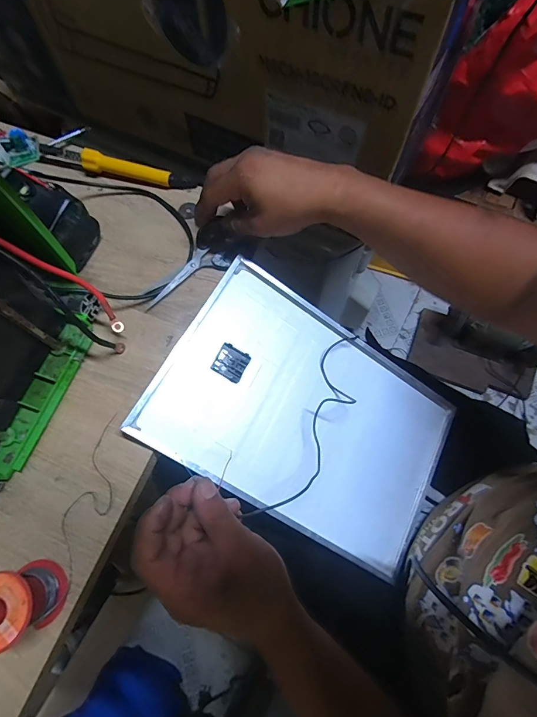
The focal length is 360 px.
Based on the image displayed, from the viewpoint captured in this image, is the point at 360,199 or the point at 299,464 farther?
the point at 299,464

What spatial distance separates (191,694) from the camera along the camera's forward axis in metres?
0.87

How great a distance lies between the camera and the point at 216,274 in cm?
42.9

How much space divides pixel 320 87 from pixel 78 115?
0.58 metres

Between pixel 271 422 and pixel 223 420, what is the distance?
0.182ft

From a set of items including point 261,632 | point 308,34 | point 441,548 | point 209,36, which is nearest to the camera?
point 261,632

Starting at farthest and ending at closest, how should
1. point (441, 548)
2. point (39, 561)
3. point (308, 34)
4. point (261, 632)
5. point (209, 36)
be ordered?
point (209, 36) > point (308, 34) > point (441, 548) > point (39, 561) > point (261, 632)

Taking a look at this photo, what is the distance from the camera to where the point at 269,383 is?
0.41 metres

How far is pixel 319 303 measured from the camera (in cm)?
88.7

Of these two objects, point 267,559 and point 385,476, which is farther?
point 385,476

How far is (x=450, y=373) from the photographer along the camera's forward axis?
1.15m

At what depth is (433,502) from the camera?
44.3cm

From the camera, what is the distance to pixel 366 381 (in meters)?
0.45

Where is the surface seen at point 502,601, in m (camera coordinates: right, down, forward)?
(0.192, 0.200, 0.296)

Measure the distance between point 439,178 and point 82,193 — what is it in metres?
0.80

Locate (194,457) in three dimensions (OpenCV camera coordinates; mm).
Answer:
(-76, 102, 365)

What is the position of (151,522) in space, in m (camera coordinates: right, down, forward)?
(-0.083, 0.116, 0.251)

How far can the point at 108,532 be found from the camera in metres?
0.34

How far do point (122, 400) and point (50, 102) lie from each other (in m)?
0.76

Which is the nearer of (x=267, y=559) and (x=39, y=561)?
(x=267, y=559)

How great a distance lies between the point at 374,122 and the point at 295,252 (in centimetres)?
30.2

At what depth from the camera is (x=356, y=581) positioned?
1.275ft

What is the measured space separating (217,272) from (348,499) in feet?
1.02
